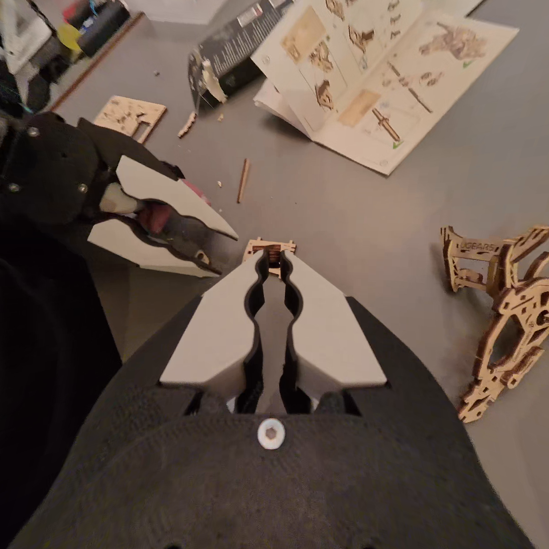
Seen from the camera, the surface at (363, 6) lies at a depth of 20.9cm.
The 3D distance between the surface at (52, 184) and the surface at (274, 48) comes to 20.8cm.
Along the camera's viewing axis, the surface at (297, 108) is 22.0cm out.
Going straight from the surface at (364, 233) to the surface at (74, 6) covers 91.6cm.
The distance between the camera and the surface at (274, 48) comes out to 20.0cm.
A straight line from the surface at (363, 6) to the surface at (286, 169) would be 15.3cm long.
